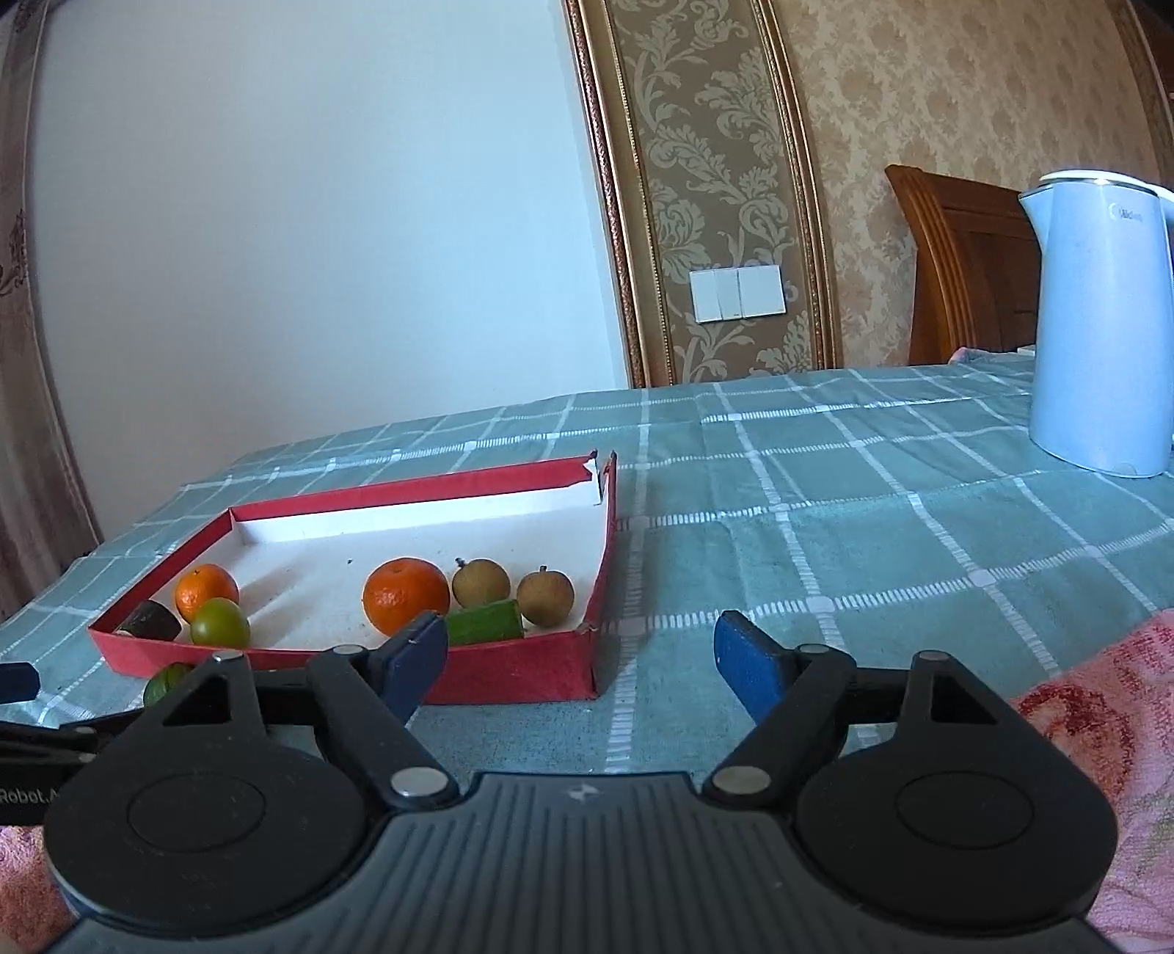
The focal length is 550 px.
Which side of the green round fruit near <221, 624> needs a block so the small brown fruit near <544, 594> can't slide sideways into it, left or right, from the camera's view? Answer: right
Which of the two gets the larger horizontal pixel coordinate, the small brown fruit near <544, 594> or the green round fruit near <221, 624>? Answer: the small brown fruit
